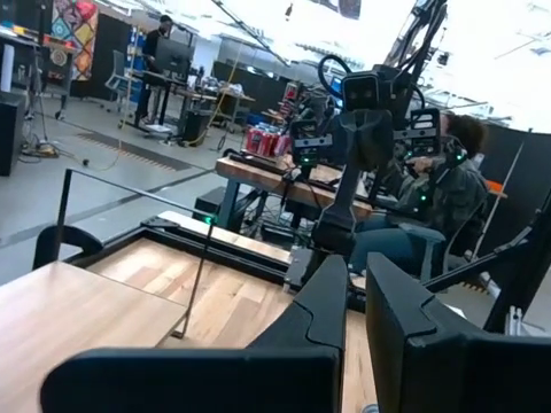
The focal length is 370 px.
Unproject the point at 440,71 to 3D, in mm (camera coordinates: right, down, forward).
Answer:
(2165, -1775, 4685)

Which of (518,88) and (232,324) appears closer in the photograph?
(232,324)

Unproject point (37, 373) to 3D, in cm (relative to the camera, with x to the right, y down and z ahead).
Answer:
(-21.8, 15.4, 36.1)

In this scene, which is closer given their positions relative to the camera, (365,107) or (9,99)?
(365,107)

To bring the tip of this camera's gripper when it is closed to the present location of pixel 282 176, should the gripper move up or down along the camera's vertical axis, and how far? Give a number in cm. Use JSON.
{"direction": "up", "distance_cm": 17.0}

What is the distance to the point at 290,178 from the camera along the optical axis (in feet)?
6.059

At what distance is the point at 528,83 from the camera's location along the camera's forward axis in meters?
4.343

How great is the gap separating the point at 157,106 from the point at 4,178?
9.033 feet

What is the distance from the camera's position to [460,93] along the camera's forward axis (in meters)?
4.648

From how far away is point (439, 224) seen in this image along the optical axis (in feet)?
6.219

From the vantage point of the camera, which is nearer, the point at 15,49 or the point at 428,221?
the point at 428,221

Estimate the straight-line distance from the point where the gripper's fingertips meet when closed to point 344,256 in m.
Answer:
0.621

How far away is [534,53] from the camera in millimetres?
4217

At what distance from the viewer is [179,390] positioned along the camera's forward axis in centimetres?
3.7

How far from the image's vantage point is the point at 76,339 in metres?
0.414

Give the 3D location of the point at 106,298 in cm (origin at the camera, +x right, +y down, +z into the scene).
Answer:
(-21.4, 11.8, 49.3)

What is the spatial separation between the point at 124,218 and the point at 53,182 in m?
0.878

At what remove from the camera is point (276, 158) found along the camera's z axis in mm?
2000

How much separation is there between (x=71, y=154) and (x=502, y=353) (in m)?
4.932

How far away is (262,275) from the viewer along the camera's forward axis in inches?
30.30

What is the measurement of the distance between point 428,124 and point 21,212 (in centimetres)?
308.7

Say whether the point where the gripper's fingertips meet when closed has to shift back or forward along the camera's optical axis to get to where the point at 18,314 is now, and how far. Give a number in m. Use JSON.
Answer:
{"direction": "forward", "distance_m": 0.321}

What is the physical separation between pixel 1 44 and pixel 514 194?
5062mm

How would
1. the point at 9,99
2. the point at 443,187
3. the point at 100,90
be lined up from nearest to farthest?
1. the point at 443,187
2. the point at 9,99
3. the point at 100,90

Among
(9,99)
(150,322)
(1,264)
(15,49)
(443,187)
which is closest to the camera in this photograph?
(150,322)

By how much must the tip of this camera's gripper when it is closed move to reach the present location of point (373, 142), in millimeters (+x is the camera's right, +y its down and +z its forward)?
(95, -95, 322)
